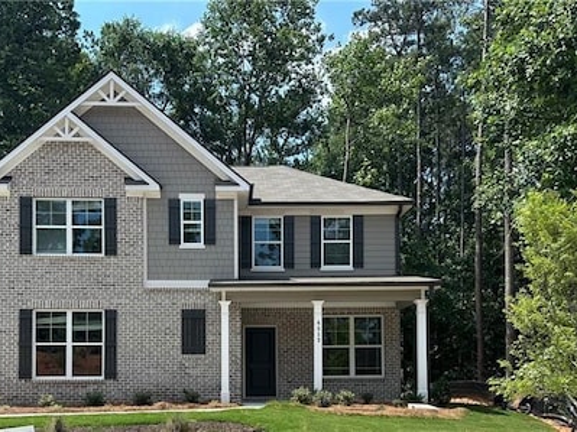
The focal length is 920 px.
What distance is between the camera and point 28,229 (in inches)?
876

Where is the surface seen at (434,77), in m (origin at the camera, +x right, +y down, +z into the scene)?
(7.12, -6.78, 45.58)

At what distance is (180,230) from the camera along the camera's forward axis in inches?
907

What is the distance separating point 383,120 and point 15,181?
66.0ft

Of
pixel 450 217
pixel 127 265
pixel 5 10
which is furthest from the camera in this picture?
pixel 450 217

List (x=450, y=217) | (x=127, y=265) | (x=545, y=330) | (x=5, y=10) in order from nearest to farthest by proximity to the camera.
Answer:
(x=545, y=330)
(x=127, y=265)
(x=5, y=10)
(x=450, y=217)

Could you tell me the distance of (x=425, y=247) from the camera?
37.2 metres

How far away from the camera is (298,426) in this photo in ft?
57.6

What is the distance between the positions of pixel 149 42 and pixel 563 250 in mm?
31864

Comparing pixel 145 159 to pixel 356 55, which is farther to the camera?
pixel 356 55

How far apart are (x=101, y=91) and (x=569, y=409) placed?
44.3 feet

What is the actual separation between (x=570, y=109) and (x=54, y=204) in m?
12.1

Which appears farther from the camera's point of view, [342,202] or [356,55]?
[356,55]

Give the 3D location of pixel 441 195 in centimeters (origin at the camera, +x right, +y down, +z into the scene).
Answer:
(761, -101, 4645)

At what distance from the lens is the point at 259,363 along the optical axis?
81.4 ft

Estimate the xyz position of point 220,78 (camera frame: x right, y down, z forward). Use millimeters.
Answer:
(-3186, -6438, 43206)

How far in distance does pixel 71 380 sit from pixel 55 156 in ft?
18.0

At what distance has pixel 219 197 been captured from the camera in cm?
2325

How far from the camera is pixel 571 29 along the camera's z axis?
1856cm

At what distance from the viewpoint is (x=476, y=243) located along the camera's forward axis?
33.8 meters

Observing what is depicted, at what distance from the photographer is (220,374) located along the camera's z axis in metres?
22.6

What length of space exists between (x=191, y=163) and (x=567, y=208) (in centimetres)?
1064

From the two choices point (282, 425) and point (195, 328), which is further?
point (195, 328)
